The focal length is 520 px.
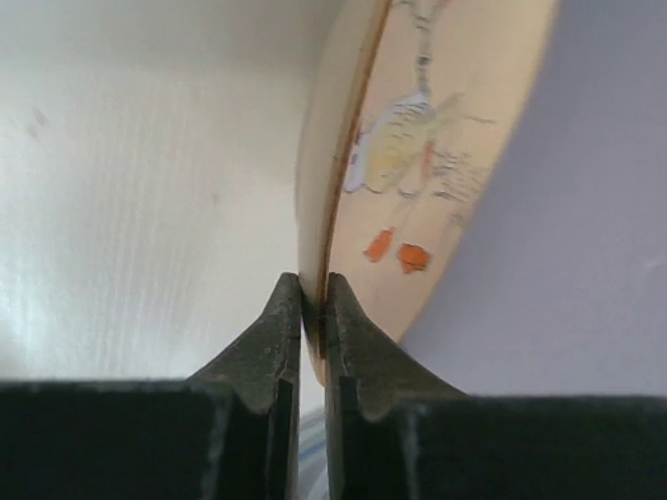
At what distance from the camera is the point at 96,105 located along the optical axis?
148mm

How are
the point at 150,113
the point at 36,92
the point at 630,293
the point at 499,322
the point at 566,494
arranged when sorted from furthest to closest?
the point at 499,322
the point at 630,293
the point at 150,113
the point at 36,92
the point at 566,494

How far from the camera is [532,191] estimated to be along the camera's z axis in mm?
345

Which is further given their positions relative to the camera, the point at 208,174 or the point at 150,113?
the point at 208,174

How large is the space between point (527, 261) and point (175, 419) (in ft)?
1.18

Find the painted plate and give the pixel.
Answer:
(463, 104)

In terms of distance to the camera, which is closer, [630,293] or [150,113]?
[150,113]

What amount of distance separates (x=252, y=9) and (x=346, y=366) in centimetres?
12.6

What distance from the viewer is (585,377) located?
353 mm

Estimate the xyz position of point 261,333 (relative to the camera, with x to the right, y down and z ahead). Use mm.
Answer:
(-14, 16, 98)

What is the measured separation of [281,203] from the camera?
0.23m

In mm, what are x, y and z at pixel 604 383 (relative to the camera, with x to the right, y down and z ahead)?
(177, 87, 345)

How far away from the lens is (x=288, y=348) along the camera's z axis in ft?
0.30

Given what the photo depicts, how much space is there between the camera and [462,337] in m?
0.42

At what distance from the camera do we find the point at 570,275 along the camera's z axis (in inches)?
13.47

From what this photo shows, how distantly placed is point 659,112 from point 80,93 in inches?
11.36

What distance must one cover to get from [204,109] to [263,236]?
77 mm

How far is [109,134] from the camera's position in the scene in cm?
15.7
